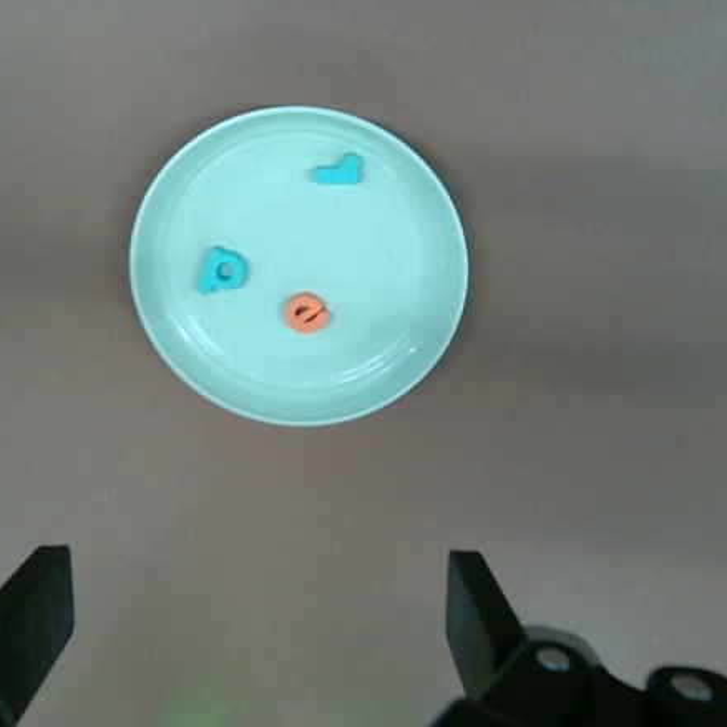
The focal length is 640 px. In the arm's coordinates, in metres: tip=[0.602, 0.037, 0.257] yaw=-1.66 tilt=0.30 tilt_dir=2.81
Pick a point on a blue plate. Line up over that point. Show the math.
Blue plate: at (287, 203)
Going straight down, the gripper lands at: (314, 265)
Error right in the image ≈ -0.016 m
Error up in the image ≈ 0.039 m
Image right, in the arm's axes = (cos(yaw), sin(yaw)) = (cos(-1.66), sin(-1.66)) = (-0.089, -0.996)
Image up, in the arm's axes = (-sin(yaw), cos(yaw)) = (0.996, -0.089)
Move = error right · image right + error up · image up = -0.016 · (-0.089, -0.996) + 0.039 · (0.996, -0.089) = (0.040, 0.012) m
Target = tip + move = (0.602, 0.037) + (0.040, 0.012) = (0.642, 0.049) m
Distance to move = √(0.040² + 0.012²) = 0.042 m
Lined up before the move (within 0.02 m)? 0.042 ≥ 0.02, so no
